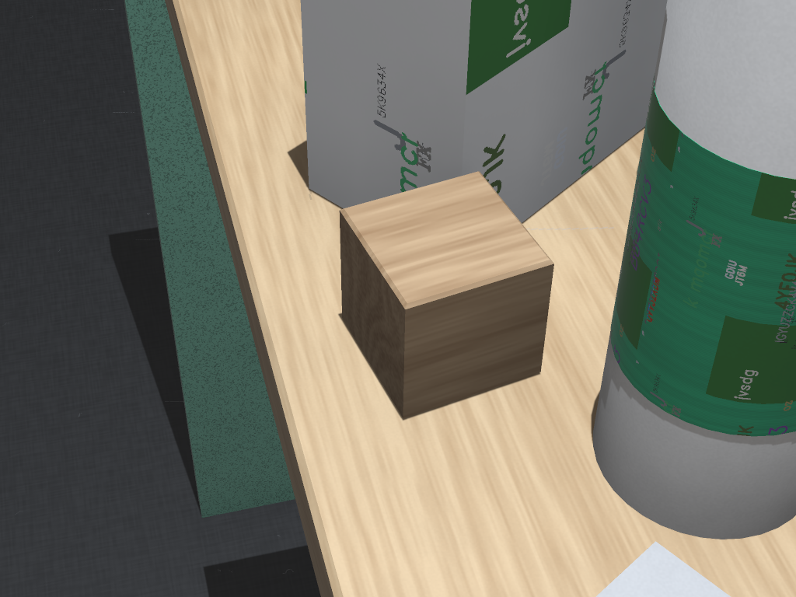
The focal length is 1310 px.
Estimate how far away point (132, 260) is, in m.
1.386
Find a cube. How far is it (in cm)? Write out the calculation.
Position in the image: (444, 291)
Edge pixels: (414, 189), (481, 391)
Apparent size = sqrt((481 - 414)^2 + (391 - 189)^2) = 213 px
Actual size ≈ 5.9 cm
Depth = focal length * actual size / apparent size = 1310 * 5.9 / 213 = 36.3 cm
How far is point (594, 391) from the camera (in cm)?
37.0
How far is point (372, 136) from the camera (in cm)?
39.6
